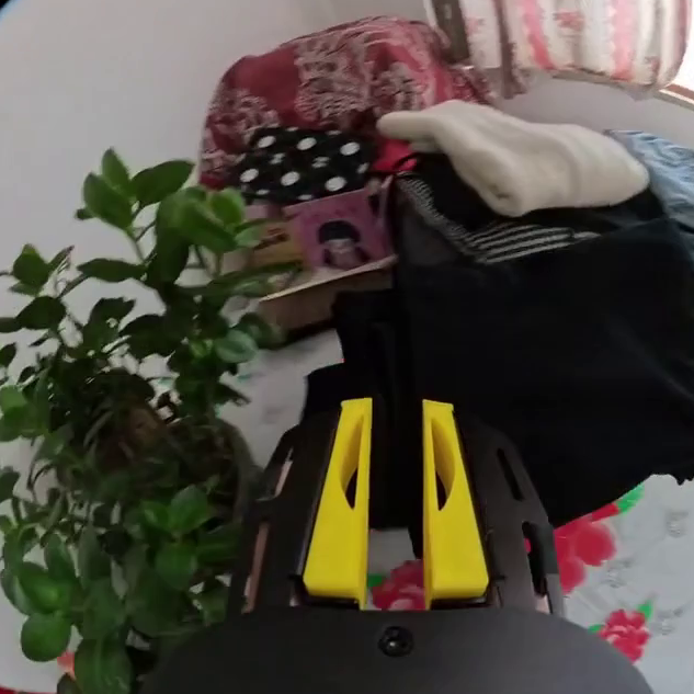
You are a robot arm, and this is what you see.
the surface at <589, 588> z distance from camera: 0.207 metres
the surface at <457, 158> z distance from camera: 0.349 metres
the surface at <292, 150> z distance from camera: 0.668 metres
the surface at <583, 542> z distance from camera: 0.246 metres
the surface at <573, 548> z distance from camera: 0.247 metres
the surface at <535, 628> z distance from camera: 0.033 metres
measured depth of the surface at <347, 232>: 0.673 metres
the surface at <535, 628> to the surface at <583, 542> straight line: 0.373 metres
